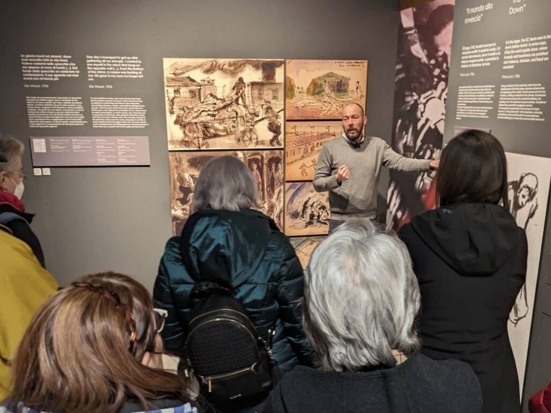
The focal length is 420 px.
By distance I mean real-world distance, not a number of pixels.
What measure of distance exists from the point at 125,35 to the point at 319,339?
3.79 metres

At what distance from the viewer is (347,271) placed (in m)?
1.13

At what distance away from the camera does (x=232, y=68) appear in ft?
13.8

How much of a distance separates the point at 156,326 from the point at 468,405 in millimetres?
844

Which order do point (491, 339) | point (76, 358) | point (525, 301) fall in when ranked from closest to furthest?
point (76, 358)
point (491, 339)
point (525, 301)

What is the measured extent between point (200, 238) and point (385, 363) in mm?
981

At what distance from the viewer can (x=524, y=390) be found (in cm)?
278

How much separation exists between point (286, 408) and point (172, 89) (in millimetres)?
3658

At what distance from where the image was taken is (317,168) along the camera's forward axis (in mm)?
4150

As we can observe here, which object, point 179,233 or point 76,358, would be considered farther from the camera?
point 179,233

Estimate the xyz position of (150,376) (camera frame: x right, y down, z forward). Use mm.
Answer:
(-318, 435, 1076)

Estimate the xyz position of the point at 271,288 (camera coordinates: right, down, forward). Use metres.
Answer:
(-0.02, 0.38, 1.93)

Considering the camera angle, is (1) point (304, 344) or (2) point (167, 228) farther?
(2) point (167, 228)

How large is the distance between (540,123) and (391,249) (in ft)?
6.60

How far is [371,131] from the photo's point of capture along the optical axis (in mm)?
4666

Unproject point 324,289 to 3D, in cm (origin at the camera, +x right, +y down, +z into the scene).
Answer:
(13, 22, 113)

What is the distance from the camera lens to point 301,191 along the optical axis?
4.65 m

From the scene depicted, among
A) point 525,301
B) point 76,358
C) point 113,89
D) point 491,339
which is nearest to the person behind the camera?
point 76,358

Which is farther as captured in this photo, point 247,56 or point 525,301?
point 247,56

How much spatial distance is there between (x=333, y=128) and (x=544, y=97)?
227 cm

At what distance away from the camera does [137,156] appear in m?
4.23

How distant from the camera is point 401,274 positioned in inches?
45.9

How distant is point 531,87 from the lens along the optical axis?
2.64m
